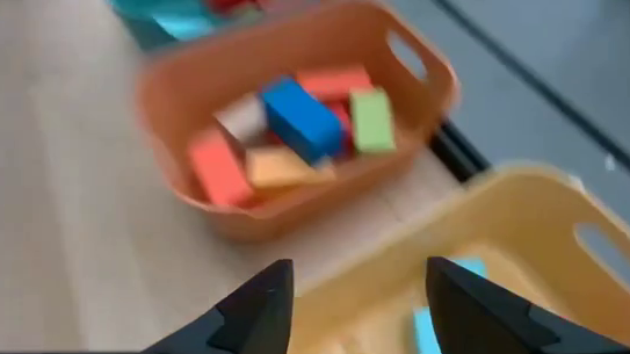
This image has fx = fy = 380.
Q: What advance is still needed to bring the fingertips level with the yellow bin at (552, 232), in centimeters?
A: 11.4cm.
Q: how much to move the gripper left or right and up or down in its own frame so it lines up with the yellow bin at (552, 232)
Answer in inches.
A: 5.1in to the right, then 1.5in down.
